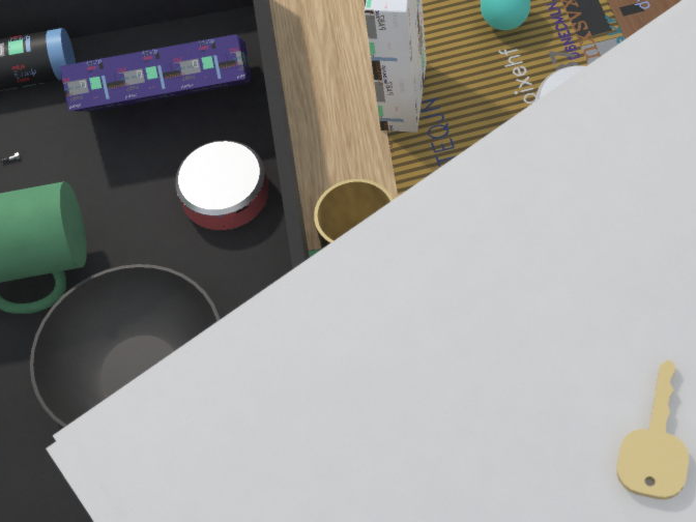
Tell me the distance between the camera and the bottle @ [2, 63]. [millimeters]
1195 mm.

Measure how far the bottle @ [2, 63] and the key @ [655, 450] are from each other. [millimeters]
913 mm.

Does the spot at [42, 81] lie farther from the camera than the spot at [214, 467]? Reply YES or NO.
YES.

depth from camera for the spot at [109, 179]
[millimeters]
1164 mm.

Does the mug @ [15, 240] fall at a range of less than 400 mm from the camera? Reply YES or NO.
NO.

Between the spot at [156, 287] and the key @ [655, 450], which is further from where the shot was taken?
The spot at [156, 287].

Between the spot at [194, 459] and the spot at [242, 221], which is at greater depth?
The spot at [242, 221].

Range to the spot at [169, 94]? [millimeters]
1160 mm.

